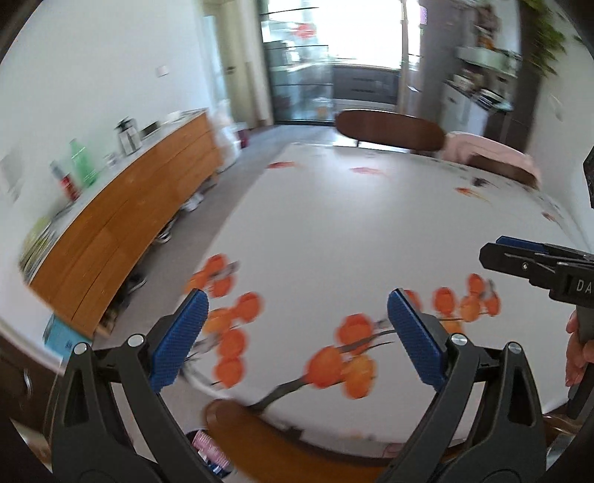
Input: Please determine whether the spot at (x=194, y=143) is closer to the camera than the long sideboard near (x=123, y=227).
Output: Nope.
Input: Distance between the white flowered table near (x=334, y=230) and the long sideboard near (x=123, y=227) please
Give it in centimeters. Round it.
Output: 127cm.
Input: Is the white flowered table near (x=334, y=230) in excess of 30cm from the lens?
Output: Yep.
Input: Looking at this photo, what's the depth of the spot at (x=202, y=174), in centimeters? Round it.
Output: 173cm.
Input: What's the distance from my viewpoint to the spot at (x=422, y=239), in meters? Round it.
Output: 0.43m.
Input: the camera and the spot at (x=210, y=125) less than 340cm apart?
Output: Yep.
